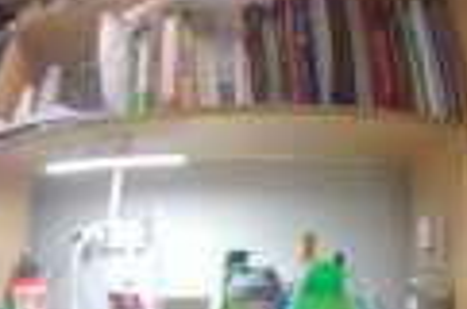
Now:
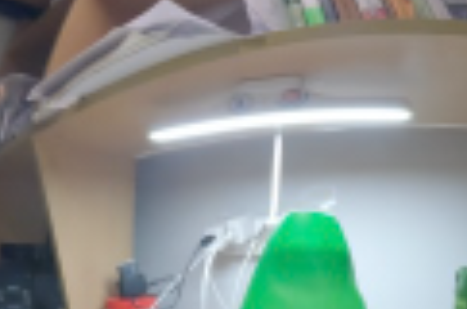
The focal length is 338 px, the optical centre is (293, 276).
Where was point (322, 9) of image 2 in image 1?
[145, 93]
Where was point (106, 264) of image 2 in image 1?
[12, 253]
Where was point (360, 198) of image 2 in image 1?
[181, 207]
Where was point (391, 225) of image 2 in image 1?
[201, 226]
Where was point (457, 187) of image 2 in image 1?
[250, 198]
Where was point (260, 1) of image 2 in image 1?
[114, 82]
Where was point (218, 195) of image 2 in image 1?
[86, 204]
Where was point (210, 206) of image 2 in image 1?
[80, 212]
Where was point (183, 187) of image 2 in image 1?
[63, 197]
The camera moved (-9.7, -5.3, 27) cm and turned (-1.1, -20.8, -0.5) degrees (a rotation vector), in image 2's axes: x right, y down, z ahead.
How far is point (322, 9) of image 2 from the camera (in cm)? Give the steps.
In image 1: (145, 93)
Lens distortion: too large to triangulate
Estimated depth ≈ 26.6 cm
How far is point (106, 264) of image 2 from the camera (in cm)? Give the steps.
In image 1: (12, 253)
Lens distortion: too large to triangulate
Estimated depth ≈ 55.4 cm
